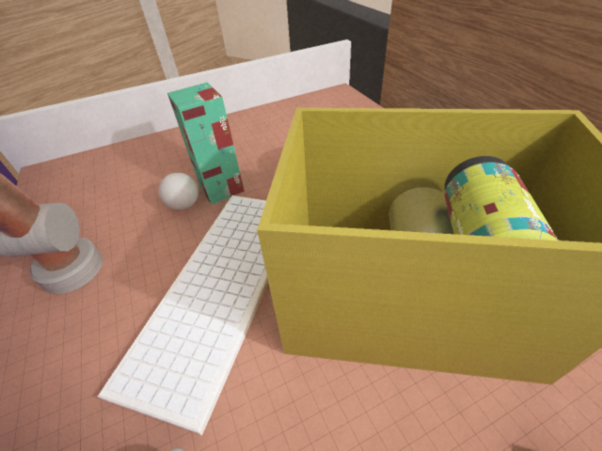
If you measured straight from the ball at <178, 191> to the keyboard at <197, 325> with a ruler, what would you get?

I get 0.244 m.

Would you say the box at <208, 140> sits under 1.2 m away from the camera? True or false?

True

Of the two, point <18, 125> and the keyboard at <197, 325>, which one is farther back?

I'd go with point <18, 125>.

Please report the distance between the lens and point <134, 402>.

Point <134, 402> sits about 0.362 m away.

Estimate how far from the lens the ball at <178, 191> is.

Roughly 0.559 m from the viewpoint.

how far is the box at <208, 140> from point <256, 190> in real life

Roughly 0.139 m in a straight line.

